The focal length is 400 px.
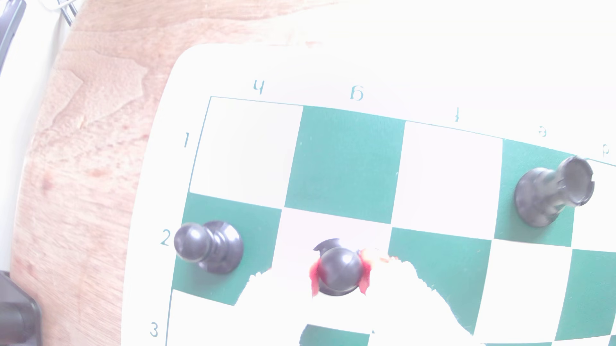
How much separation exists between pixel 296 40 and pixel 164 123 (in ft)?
0.205

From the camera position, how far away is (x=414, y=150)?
13.5cm

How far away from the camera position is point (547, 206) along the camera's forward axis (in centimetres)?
11.2

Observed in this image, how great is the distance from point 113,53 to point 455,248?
0.573ft

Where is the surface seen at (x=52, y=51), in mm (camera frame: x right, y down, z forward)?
(-187, -90, 191)

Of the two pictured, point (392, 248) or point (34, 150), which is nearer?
point (392, 248)

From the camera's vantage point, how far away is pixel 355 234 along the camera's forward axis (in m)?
0.132

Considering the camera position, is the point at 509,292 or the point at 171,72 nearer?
the point at 509,292

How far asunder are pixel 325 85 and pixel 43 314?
0.584ft

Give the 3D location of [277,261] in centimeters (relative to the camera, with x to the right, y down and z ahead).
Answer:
(-1.6, 2.8, 13.2)

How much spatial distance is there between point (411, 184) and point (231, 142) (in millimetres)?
66

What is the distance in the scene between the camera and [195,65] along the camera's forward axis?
0.150m

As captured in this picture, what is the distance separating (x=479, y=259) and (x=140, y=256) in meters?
0.127

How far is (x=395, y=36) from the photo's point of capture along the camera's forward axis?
0.144 m

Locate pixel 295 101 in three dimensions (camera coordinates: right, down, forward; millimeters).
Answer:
(-10, -29, 143)

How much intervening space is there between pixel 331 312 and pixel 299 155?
5.6cm

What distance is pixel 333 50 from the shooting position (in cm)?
14.6

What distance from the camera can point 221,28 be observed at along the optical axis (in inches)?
6.05

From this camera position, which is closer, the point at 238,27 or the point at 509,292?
the point at 509,292

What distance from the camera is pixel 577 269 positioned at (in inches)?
4.73

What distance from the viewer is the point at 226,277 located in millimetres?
133
